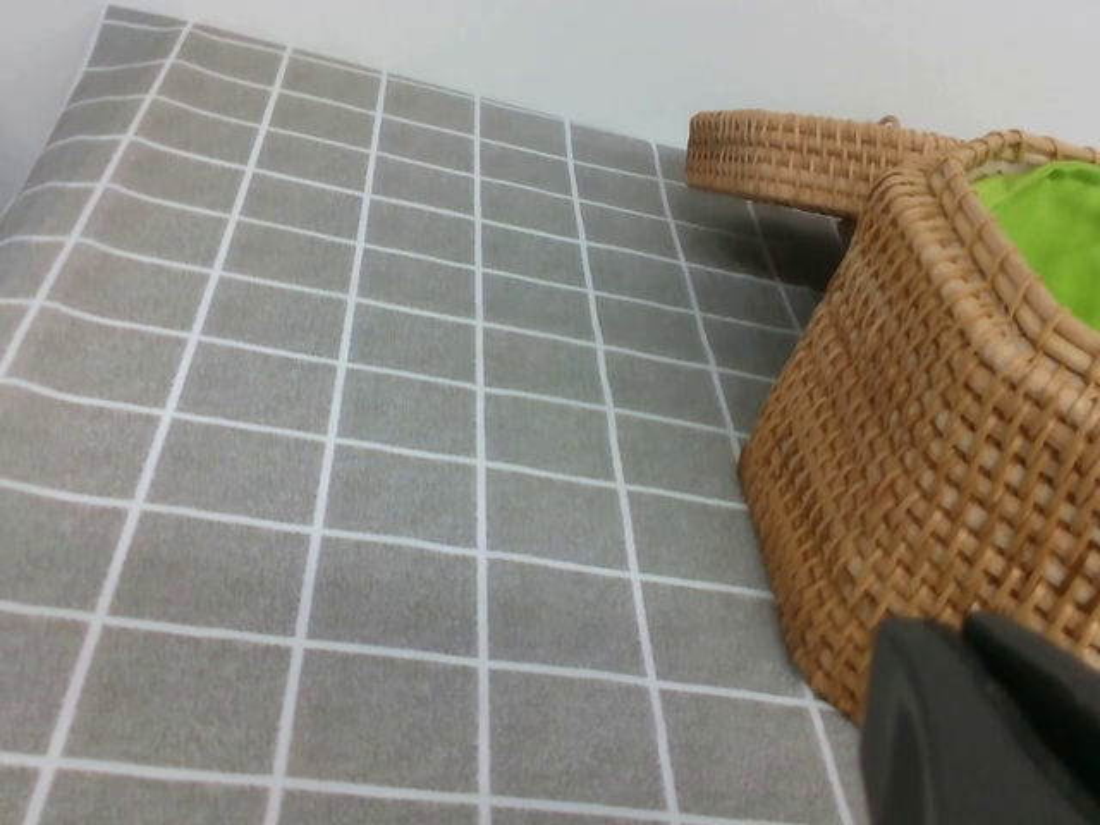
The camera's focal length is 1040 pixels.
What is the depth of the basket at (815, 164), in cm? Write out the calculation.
Real size ≈ 4.6 cm
Opposite edges: (819, 212), (824, 118)
Size in pixels = √((824 - 819)² + (212 - 118)²) = 94 px
Depth = focal length · real size / size in pixels = 1040 · 4.6 / 94 = 50.9 cm
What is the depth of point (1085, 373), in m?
0.29
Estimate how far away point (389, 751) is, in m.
0.30
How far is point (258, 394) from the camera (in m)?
0.40
